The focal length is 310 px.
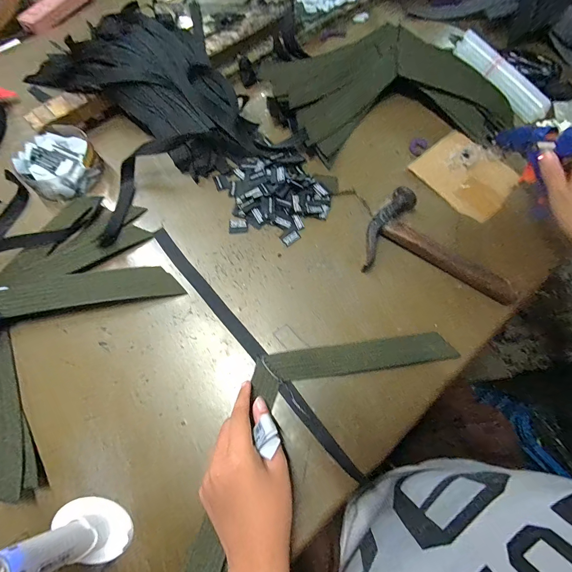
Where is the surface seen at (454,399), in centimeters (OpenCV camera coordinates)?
(24.0, 16.2, 43.4)

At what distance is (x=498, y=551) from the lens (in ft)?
0.64

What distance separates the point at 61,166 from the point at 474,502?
578 mm

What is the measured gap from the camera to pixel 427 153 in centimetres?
45.5

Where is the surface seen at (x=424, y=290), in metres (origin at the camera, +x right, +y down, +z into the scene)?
(0.170, 0.006, 0.377)

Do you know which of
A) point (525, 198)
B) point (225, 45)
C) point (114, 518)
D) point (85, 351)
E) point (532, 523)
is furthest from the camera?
point (225, 45)

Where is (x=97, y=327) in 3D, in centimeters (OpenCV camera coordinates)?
(-21.8, 4.8, 35.3)

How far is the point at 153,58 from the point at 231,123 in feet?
0.43

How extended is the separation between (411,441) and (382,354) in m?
0.16

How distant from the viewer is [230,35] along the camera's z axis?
49.7 cm

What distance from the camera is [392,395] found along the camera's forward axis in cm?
33.3

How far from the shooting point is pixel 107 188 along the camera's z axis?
437 mm

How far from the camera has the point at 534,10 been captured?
21.30 inches

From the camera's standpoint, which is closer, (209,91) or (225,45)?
(209,91)

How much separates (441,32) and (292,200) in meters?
0.48

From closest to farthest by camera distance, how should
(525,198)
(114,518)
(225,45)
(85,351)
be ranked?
(114,518)
(85,351)
(525,198)
(225,45)

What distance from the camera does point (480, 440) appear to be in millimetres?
406

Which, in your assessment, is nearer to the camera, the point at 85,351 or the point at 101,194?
the point at 85,351

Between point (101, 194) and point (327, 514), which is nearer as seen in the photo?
point (327, 514)

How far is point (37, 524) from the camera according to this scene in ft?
0.93

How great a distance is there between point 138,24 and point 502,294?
61.9 centimetres

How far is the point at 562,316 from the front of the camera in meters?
0.55

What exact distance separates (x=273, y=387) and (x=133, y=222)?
28.1 cm
